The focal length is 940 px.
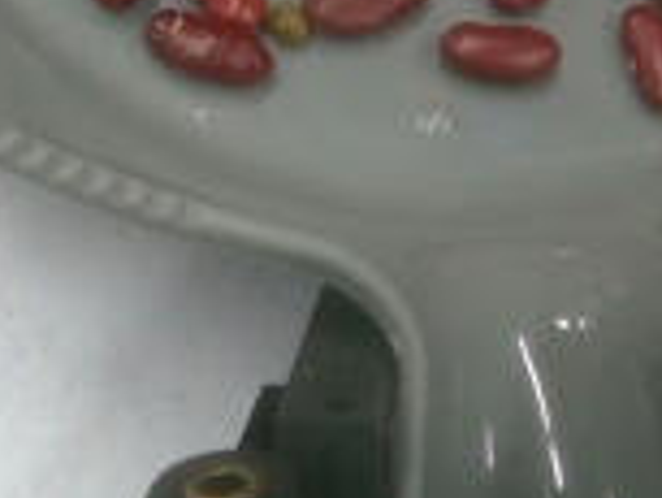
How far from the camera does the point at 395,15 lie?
116mm

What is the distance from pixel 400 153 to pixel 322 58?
0.015 meters

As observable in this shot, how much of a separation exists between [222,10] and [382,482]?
6.2cm

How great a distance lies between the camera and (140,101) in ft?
0.351

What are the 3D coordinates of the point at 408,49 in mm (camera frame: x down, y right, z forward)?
(-25, 10, 118)

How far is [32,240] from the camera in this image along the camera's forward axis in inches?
4.56

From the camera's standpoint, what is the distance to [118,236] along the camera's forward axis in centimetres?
11.7

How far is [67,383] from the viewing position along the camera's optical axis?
4.33 inches

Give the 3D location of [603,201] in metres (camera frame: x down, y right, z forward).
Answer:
(-0.006, 0.033, 0.109)

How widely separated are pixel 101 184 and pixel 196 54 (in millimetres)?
33

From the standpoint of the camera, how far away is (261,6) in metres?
0.112

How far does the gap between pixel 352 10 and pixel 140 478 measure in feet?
0.194

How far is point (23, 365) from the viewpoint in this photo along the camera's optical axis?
0.362 ft

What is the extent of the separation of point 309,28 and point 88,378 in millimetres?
48

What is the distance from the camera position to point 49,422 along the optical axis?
10.8cm

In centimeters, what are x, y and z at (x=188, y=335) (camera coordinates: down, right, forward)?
(1.0, -1.6, 11.3)

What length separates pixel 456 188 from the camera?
0.356 feet
